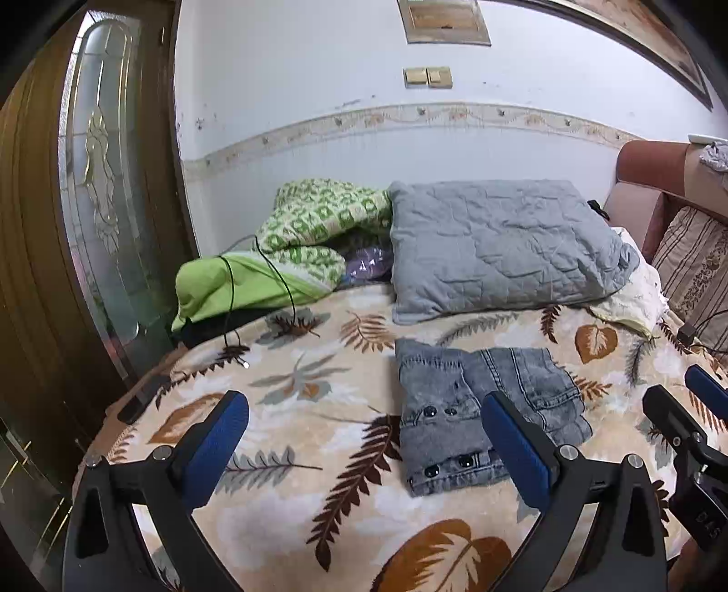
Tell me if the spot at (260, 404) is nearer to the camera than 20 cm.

nope

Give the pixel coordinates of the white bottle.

white bottle not found

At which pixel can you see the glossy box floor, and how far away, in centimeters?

not found

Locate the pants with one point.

(443, 440)

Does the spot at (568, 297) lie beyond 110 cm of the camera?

nope

